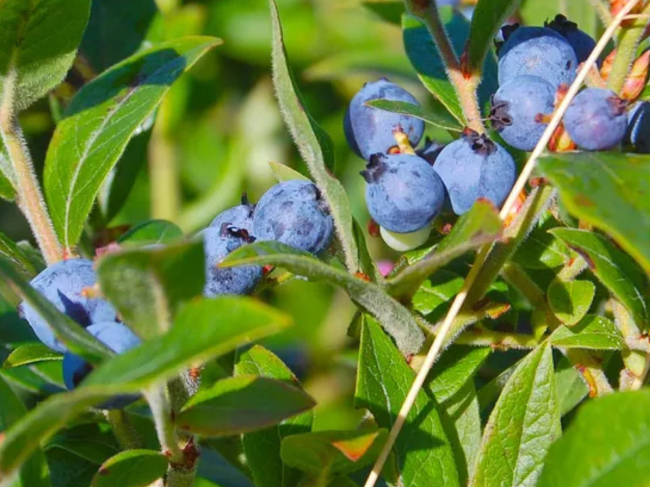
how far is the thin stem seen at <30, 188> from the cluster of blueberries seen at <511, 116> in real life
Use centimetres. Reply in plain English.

Straight line: 6.1 centimeters.

